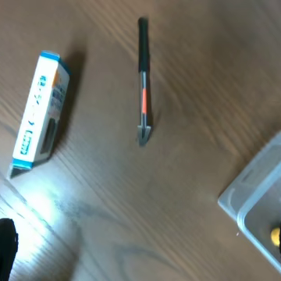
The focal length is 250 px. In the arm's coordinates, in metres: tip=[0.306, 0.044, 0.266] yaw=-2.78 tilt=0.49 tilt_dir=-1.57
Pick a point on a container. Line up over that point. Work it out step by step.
Container: pixel (259, 168)
Going straight down, the gripper lands at: (119, 163)
Gap right in the image ≈ 0.189 m
Gap up in the image ≈ -0.005 m
Image right, in the arm's axes = (cos(yaw), sin(yaw)) = (cos(-2.78), sin(-2.78)) = (-0.935, -0.354)
Image up, in the arm's axes = (-sin(yaw), cos(yaw)) = (0.354, -0.935)
Move = gap right × image right + gap up × image up = 0.189 × (-0.935, -0.354) + (-0.005) × (0.354, -0.935) = (-0.178, -0.062) m
Target = tip + move = (0.306, 0.044) + (-0.178, -0.062) = (0.128, -0.018) m
Distance to move = √((-0.178)² + (-0.062)²) = 0.188 m
Lined up to begin with (within 0.02 m)? 0.188 ≥ 0.02, so no
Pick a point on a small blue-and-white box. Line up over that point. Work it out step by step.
Small blue-and-white box: pixel (41, 113)
Going straight down, the gripper lands at: (119, 163)
Gap right in the image ≈ -0.091 m
Gap up in the image ≈ 0.063 m
Image right, in the arm's axes = (cos(yaw), sin(yaw)) = (cos(-2.78), sin(-2.78)) = (-0.935, -0.354)
Image up, in the arm's axes = (-sin(yaw), cos(yaw)) = (0.354, -0.935)
Move = gap right × image right + gap up × image up = -0.091 × (-0.935, -0.354) + 0.063 × (0.354, -0.935) = (0.107, -0.027) m
Target = tip + move = (0.306, 0.044) + (0.107, -0.027) = (0.413, 0.017) m
Distance to move = √(0.107² + (-0.027)²) = 0.110 m
Lined up to begin with (within 0.02 m)? 0.110 ≥ 0.02, so no
